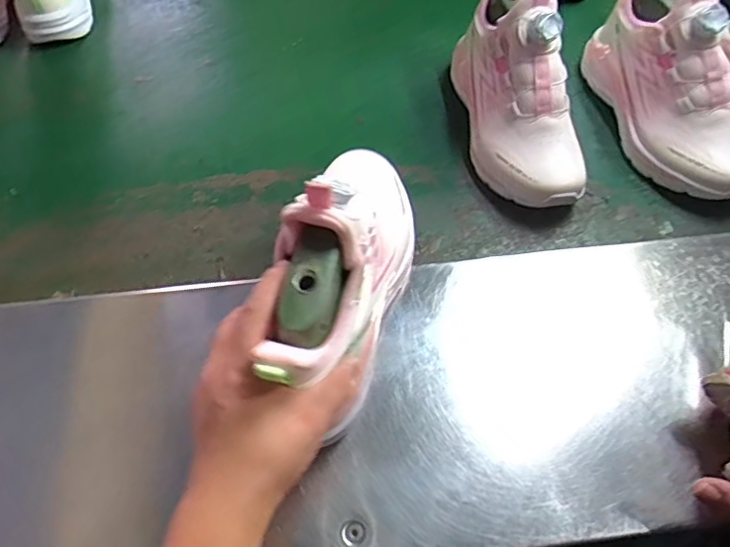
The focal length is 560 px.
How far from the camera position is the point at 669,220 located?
0.574m

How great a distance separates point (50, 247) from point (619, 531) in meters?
0.538

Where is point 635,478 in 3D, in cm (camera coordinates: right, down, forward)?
(19.4, 14.7, 41.2)

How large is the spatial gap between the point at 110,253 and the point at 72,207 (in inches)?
3.04

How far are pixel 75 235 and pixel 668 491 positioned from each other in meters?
0.549

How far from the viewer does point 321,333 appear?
1.162 feet

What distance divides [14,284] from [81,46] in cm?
37.7

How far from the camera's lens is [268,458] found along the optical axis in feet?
1.039

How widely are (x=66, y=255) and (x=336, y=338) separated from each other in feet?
1.046

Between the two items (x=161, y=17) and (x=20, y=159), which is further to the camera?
(x=161, y=17)

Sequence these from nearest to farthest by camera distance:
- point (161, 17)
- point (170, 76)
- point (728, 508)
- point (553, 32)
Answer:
1. point (728, 508)
2. point (553, 32)
3. point (170, 76)
4. point (161, 17)

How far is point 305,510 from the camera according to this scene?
39.2cm

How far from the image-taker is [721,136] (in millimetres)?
562

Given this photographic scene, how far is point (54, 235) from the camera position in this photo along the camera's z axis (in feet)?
1.769

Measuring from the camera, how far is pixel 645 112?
60.6cm

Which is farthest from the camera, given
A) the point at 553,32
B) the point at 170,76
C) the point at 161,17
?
the point at 161,17

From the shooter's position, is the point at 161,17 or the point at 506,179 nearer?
the point at 506,179

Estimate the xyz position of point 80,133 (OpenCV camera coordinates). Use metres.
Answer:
(-0.328, -0.162, 0.630)

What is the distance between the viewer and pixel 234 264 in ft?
1.744

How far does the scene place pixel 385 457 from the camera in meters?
0.410

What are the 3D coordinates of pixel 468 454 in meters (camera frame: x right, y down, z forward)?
(0.075, 0.132, 0.415)

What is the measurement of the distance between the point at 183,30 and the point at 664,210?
626 millimetres

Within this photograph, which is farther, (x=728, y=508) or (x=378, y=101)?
(x=378, y=101)
